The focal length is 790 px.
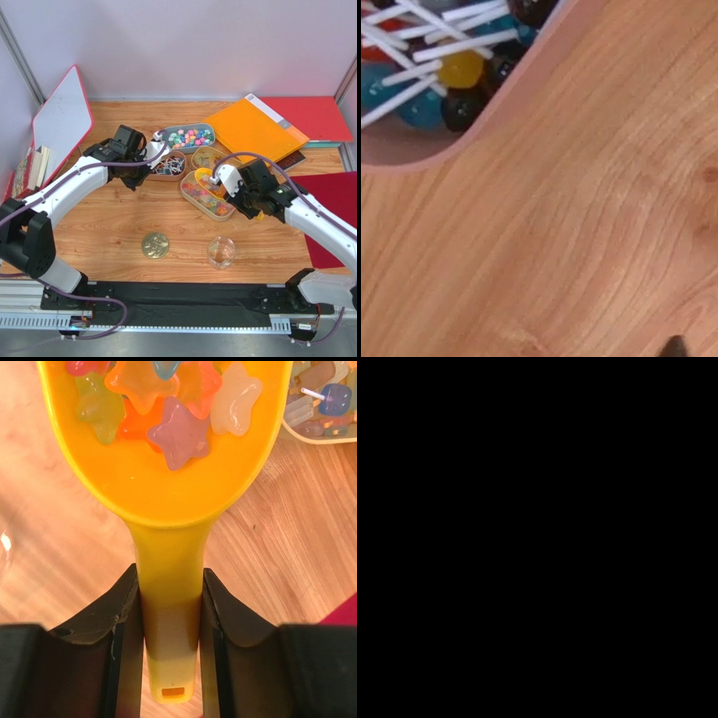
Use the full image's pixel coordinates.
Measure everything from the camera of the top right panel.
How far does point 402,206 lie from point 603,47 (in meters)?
0.088

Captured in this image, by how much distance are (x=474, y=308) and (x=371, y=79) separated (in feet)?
0.274

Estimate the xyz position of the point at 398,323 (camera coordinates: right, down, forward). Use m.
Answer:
(-0.048, 0.052, 0.291)

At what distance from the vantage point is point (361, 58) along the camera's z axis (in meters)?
0.256

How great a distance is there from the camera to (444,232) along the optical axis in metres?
0.276

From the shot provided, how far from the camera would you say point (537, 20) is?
0.220 meters

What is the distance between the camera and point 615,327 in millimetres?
265

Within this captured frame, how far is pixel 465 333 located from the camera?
0.284 m

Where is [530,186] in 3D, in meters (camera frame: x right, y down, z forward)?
(-0.002, 0.003, 0.262)

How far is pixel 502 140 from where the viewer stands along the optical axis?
0.856 ft

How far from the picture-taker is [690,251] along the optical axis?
0.821ft

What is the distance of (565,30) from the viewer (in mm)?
211

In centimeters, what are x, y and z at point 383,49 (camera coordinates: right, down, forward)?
(-4.2, -3.5, 23.9)

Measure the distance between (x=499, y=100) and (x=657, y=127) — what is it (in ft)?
0.187

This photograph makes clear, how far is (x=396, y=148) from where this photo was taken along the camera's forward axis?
240mm
